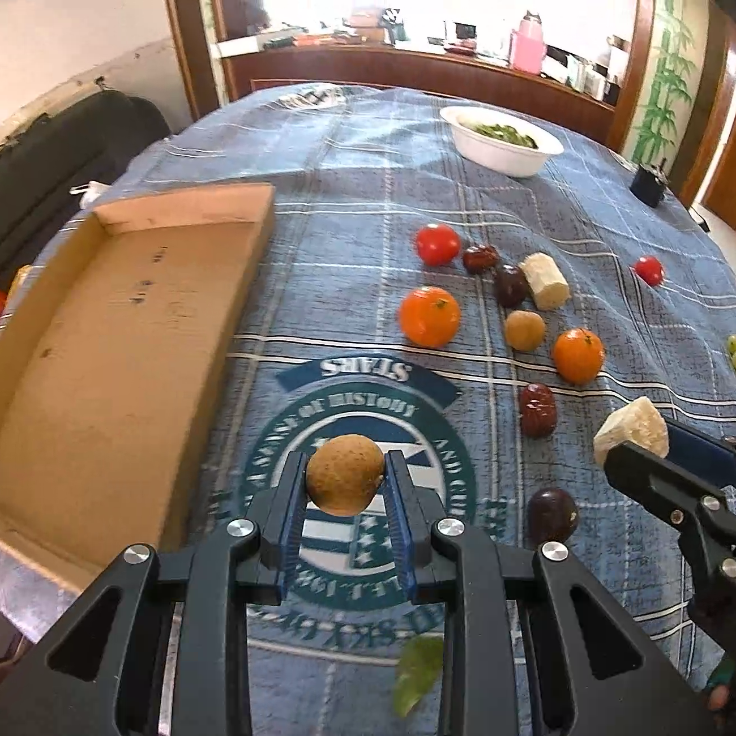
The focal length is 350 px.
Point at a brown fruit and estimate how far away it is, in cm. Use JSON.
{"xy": [345, 474], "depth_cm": 10.7}
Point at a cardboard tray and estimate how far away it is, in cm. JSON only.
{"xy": [95, 363], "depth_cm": 20.2}
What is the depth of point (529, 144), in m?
0.315
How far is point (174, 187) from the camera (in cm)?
33.3
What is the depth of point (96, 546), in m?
0.140
